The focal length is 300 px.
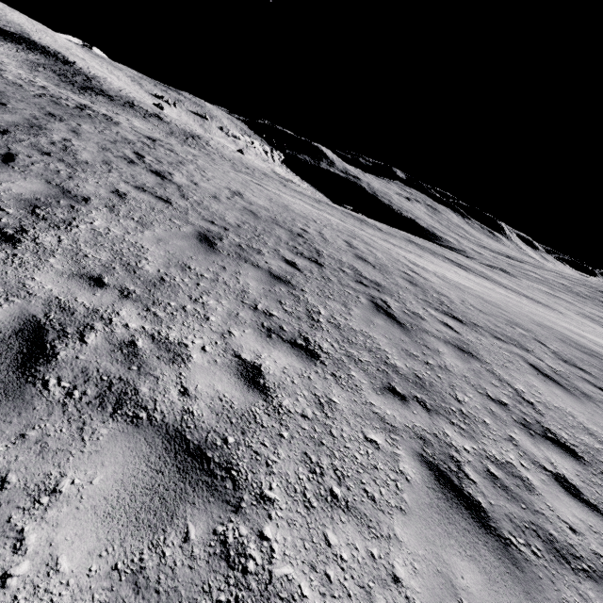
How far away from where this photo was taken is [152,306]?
3711 mm

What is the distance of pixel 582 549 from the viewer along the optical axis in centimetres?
289

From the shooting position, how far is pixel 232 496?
211cm

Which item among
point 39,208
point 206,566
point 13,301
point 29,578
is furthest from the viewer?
point 39,208

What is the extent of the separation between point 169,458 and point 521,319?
13660 millimetres

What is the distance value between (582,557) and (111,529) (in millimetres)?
4014

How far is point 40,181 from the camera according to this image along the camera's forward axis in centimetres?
566

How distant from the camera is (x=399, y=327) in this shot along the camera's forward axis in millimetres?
6152

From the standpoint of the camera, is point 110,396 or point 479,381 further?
point 479,381

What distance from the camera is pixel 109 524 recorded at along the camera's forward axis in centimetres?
172

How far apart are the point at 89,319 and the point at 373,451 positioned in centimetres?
317

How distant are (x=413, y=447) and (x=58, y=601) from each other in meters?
2.99

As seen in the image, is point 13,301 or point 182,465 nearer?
point 182,465

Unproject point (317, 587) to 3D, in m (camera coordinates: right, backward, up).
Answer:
(0.10, -1.83, -1.73)

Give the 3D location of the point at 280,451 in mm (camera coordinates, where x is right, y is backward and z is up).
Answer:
(-181, -2574, -1283)

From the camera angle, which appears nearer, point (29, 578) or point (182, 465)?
point (29, 578)

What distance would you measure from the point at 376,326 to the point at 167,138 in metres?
54.6

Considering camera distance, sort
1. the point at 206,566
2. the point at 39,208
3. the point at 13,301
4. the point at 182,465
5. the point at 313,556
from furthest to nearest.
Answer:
the point at 39,208 → the point at 13,301 → the point at 182,465 → the point at 313,556 → the point at 206,566

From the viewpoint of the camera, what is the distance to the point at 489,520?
2777 mm

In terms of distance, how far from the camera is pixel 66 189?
577cm

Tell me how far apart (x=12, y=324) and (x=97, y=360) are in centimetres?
81

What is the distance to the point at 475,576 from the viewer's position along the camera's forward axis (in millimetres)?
2264

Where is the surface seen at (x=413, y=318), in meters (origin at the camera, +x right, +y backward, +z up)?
(2.56, -6.91, -0.40)
